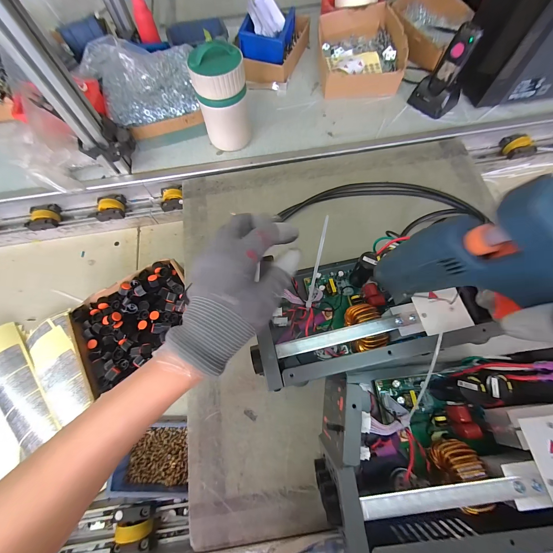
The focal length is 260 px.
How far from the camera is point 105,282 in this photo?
58.1cm

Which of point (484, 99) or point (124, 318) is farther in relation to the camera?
point (484, 99)

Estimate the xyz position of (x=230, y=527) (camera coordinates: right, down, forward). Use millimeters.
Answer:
(-58, 319, 334)

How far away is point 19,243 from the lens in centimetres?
57.7

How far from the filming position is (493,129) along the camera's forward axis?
0.595 meters

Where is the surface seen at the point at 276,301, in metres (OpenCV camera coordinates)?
(0.000, 0.019, 0.207)

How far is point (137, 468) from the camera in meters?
0.408

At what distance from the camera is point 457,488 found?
0.746 ft

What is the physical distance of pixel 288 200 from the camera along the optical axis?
1.708ft

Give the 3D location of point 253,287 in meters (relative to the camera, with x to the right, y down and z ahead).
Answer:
(-0.017, 0.008, 0.199)

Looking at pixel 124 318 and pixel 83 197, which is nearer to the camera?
pixel 124 318

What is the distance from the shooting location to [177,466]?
405 millimetres

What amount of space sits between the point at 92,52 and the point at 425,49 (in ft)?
2.386

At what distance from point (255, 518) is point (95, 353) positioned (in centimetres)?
36.2

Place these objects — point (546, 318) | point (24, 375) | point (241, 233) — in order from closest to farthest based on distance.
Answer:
point (546, 318) → point (241, 233) → point (24, 375)

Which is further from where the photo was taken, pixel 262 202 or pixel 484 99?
pixel 484 99

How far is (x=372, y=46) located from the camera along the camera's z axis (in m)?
0.652

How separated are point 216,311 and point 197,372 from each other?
4.4 centimetres

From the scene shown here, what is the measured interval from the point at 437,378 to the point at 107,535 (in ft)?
1.679

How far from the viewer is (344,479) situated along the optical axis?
0.725 feet

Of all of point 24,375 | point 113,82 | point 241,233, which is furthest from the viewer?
point 113,82

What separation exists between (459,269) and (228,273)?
0.167m

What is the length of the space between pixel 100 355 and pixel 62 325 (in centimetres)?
12.5
